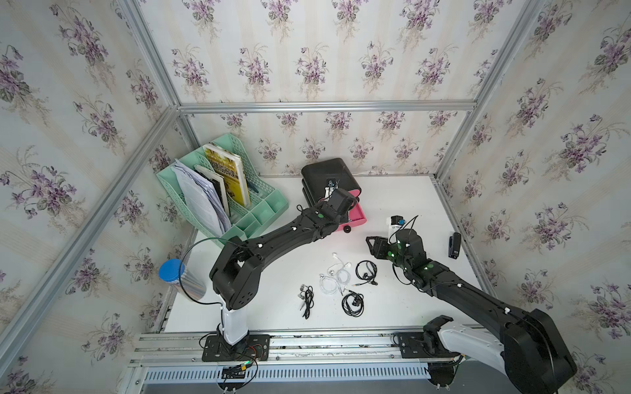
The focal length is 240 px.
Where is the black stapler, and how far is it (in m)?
(454, 241), 0.956 m
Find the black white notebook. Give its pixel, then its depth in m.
(219, 181), 0.924 m
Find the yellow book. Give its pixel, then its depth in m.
(229, 165), 0.928 m
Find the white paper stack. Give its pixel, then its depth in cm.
(200, 194), 77.6 cm
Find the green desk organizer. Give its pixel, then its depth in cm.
(214, 183), 92.9 cm
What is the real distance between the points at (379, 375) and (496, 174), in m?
0.806
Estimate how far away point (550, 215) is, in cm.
70.0
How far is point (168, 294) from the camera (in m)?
0.905
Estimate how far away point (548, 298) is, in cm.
71.0
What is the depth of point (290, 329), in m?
0.799
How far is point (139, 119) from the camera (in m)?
0.782
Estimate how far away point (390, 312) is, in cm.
82.0
